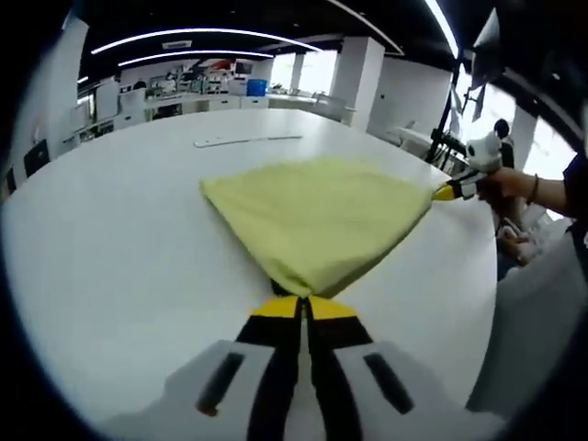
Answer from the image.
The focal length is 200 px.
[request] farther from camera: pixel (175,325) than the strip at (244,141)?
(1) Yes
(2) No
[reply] 2
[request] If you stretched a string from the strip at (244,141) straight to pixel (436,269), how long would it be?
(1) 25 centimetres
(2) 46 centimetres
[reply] 2
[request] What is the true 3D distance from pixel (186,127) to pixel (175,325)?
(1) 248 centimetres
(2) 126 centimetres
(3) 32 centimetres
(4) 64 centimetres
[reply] 4
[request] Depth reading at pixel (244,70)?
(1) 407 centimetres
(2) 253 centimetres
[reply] 1
